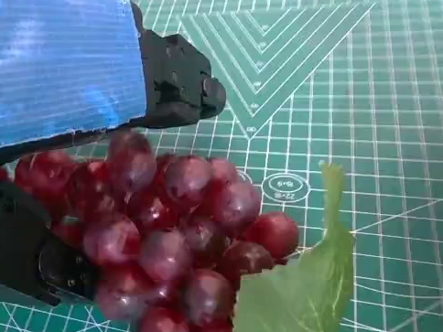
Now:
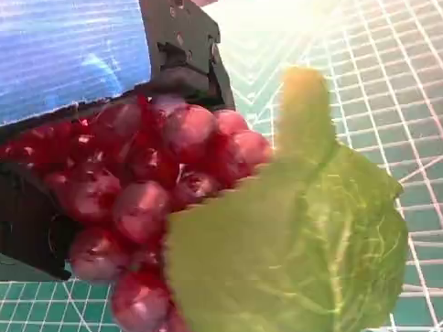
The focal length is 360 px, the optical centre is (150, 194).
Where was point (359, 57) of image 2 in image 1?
[376, 79]
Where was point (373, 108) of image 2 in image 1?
[378, 137]
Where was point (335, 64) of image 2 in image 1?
[353, 80]
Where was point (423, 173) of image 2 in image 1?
[405, 210]
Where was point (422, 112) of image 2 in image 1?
[417, 153]
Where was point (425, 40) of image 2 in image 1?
[437, 78]
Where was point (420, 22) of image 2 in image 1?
[438, 57]
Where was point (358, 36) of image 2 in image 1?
[380, 55]
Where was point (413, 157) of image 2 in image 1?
[400, 194]
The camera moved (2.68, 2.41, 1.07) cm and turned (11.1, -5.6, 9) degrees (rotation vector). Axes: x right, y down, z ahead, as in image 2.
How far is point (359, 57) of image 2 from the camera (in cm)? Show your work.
Same point in image 1: (376, 79)
Lens distortion: small
Corrected for the turn = (376, 79) rotated by (-11.1, 5.6, -9) degrees = (398, 111)
Disparity in y = 111 − 57 = 54 px
Pixels from centre = 111 − 194 = -83 px
Depth = (focal length × move down − pixels from centre × move ahead) ÷ disparity = (360 × 2.41 − (-83) × 1.07) ÷ 54 = (867.6 − (-88.81)) ÷ 54 = 956.41 ÷ 54 = 17.7 cm
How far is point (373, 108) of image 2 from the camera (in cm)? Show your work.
Same point in image 1: (378, 137)
Lens distortion: small
Corrected for the turn = (378, 137) rotated by (-11.1, 5.6, -9) degrees = (418, 166)
Disparity in y = 166 − 108 = 58 px
Pixels from centre = 166 − 194 = -28 px
Depth = (focal length × move down − pixels from centre × move ahead) ÷ disparity = (360 × 2.41 − (-28) × 1.07) ÷ 58 = (867.6 − (-29.96)) ÷ 58 = 897.56 ÷ 58 = 15.5 cm
